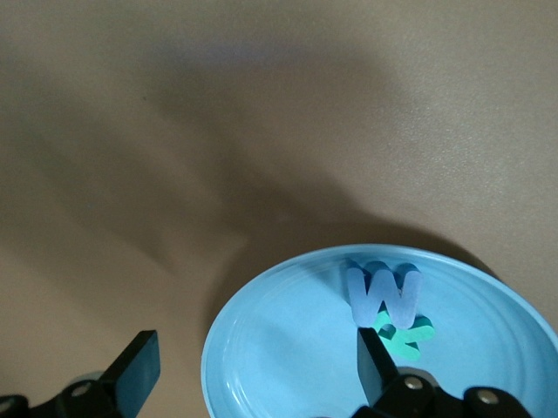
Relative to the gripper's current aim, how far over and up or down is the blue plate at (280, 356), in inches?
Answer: 0.4 in to the right, then 1.4 in down
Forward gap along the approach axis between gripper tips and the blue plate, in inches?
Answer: 1.6 in
